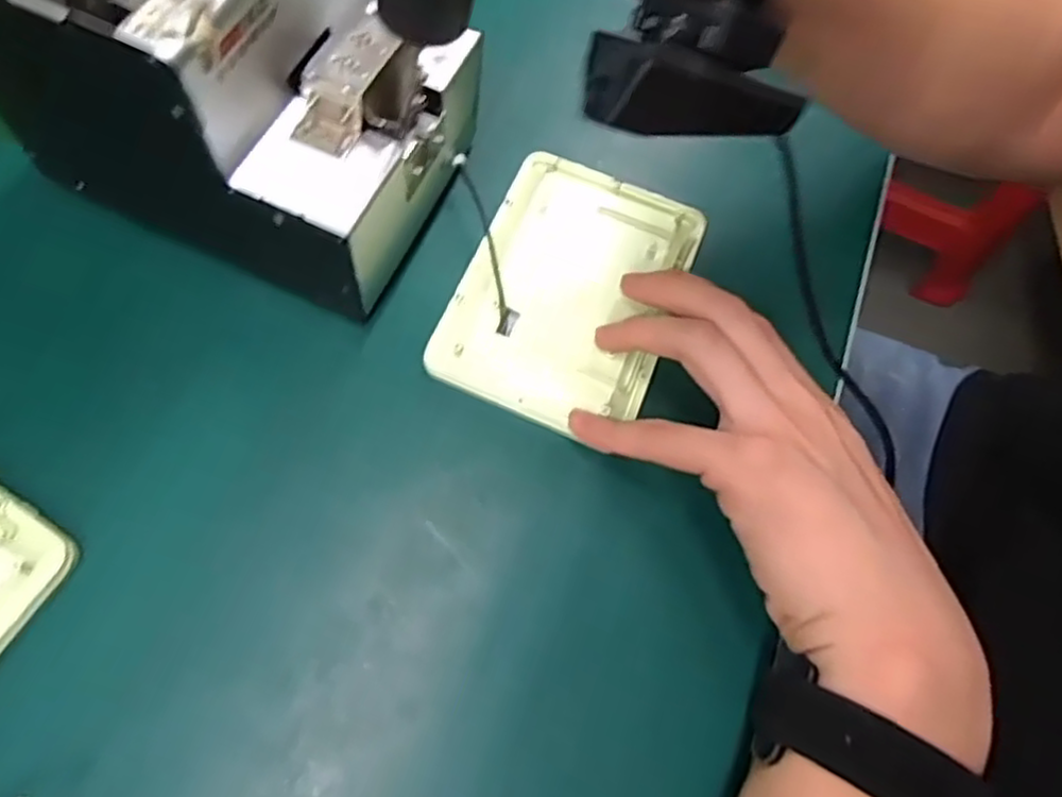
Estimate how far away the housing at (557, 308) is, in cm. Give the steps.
Edges: (608, 175), (516, 415)
Physical size: about 12.3 cm
Size in pixels = sqrt((608 - 516)^2 + (415 - 175)^2) = 257 px
Focal length: about 730 px
Distance = focal length * physical size / size in pixels = 730 * 12.3 / 257 = 34.9 cm
